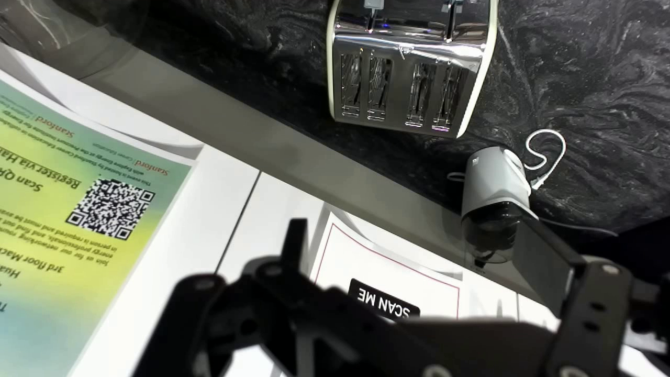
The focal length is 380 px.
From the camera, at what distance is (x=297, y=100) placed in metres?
0.944

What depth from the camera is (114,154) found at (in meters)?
0.378

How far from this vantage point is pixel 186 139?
419mm

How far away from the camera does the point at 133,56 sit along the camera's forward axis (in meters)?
0.806

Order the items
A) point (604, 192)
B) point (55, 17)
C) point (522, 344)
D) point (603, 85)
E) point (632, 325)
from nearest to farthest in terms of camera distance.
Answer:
point (522, 344) < point (632, 325) < point (55, 17) < point (603, 85) < point (604, 192)

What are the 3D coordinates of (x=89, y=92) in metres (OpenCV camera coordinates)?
(-0.254, -0.099, 0.393)

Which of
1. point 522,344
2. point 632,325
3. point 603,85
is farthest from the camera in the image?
point 603,85

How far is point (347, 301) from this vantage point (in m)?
0.093

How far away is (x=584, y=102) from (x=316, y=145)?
22.88 inches

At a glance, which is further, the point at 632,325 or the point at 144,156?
the point at 144,156

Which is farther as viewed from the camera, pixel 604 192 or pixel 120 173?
pixel 604 192

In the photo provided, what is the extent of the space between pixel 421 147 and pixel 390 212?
202mm

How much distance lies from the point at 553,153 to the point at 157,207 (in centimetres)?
89.3

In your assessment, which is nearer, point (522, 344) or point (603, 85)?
point (522, 344)

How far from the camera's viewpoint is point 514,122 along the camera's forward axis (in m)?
0.877

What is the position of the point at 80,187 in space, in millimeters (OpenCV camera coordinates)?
(-237, -2, 353)

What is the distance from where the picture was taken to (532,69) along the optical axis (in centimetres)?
76.7

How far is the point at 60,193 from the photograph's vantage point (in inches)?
13.55

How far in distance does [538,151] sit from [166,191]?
86.1 centimetres

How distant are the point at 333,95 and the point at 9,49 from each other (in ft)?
1.595

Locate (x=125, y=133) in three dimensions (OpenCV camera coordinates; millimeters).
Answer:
(-217, -58, 393)

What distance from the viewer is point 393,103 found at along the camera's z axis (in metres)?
0.746

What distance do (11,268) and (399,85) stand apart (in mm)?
597
